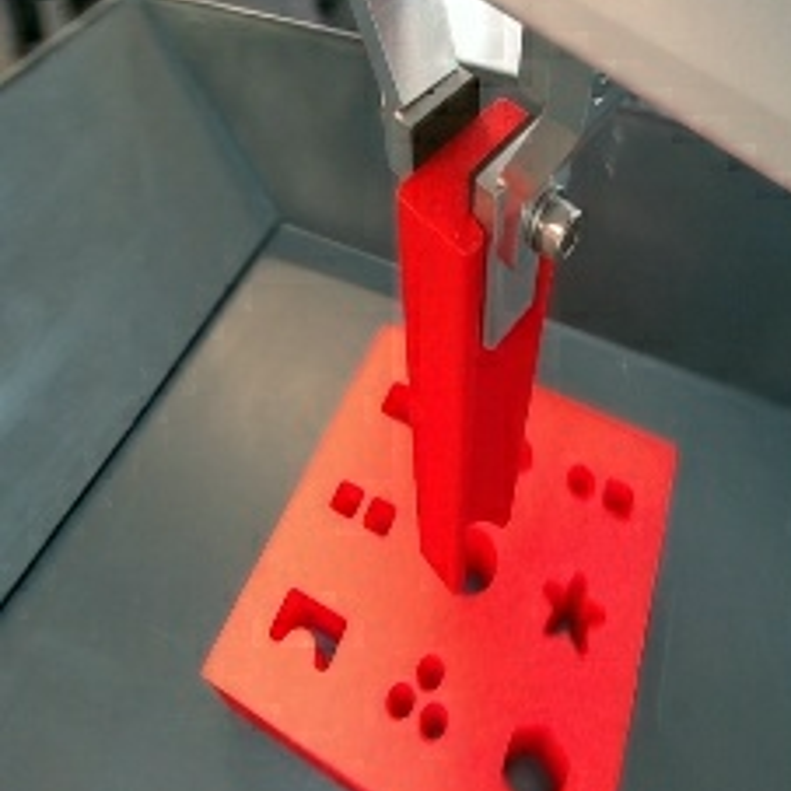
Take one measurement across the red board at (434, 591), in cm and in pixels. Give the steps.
Actual size ~ 22.5 cm
Edge pixels: (280, 525), (634, 677)
Size in the image = sqrt((634 - 280)**2 + (677 - 525)**2) = 385 px
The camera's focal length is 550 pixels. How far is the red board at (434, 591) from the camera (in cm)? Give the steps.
Depth = focal length * actual size / size in the image = 550 * 22.5 / 385 = 32.1 cm
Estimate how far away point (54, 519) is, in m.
0.410
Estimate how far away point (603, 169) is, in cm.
42.5
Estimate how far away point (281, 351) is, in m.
0.491
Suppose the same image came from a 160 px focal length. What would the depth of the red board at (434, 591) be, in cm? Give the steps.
Depth = focal length * actual size / size in the image = 160 * 22.5 / 385 = 9.4 cm
